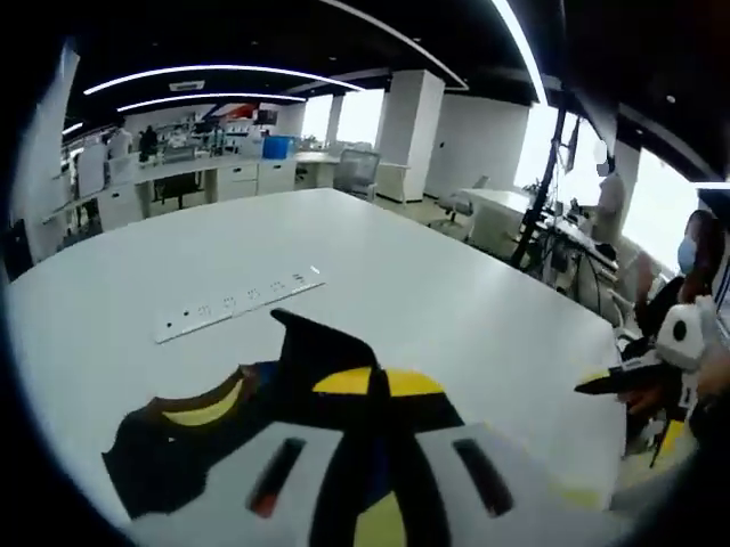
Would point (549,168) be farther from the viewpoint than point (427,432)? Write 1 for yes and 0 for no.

1

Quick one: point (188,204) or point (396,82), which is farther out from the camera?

Point (396,82)

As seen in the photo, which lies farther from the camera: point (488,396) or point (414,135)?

Point (414,135)

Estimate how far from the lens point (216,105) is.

4.20 meters

